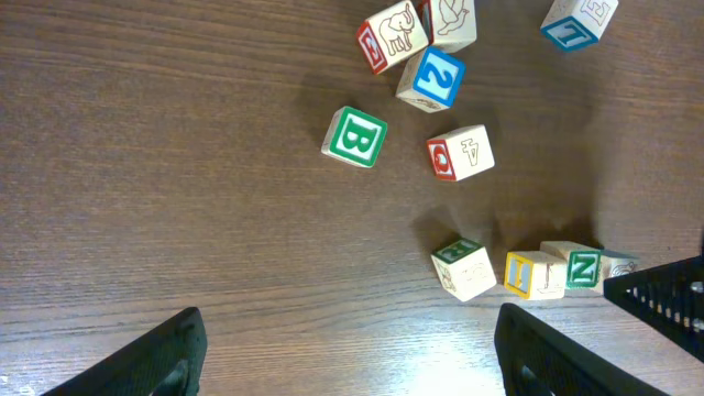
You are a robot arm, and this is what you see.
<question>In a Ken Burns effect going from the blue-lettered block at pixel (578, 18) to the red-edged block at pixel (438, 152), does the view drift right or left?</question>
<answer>left</answer>
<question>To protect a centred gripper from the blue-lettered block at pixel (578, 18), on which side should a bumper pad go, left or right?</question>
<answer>right</answer>
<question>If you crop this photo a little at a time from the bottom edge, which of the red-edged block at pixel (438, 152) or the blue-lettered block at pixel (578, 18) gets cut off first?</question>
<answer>the red-edged block</answer>
